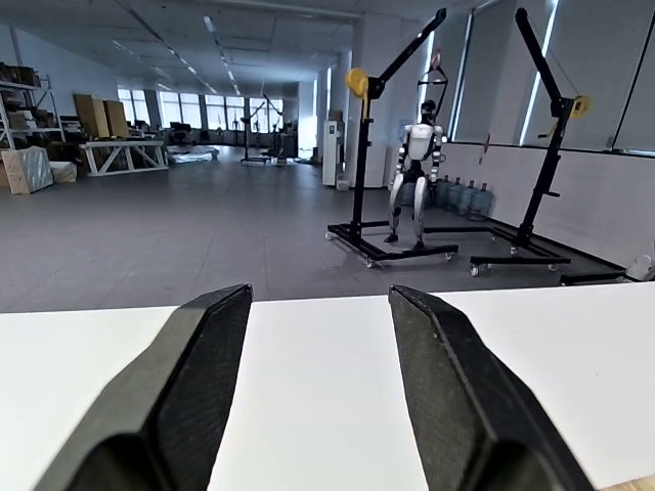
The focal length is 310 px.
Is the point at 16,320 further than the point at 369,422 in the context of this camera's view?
Yes

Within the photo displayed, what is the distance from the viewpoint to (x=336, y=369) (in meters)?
0.37

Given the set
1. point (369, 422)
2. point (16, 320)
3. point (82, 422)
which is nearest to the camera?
point (82, 422)

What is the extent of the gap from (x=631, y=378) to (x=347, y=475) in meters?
0.38

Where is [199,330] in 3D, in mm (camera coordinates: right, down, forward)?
(-28, 13, 67)

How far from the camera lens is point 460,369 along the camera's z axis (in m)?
0.06

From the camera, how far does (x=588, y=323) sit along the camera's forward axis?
0.49 metres

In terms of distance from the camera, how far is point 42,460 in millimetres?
257

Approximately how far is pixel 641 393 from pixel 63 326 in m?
0.73

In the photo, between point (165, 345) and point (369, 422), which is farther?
point (369, 422)

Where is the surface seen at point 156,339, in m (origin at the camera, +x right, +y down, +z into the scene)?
(-0.036, 0.015, 0.065)

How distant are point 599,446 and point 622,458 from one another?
0.063 ft

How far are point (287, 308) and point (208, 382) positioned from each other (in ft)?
1.40

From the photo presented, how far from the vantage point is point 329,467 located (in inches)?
10.42

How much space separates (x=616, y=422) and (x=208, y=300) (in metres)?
0.43

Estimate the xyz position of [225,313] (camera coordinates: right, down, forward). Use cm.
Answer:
(-2.6, 1.1, 7.9)

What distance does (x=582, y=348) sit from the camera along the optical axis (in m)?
0.43

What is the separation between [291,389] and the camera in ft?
1.12

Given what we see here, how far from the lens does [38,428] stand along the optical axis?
11.20 inches

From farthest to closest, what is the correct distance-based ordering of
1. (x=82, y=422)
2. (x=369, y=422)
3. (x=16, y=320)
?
(x=16, y=320) > (x=369, y=422) > (x=82, y=422)

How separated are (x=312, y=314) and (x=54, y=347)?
0.33 meters

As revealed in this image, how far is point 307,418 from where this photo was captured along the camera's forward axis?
12.11 inches
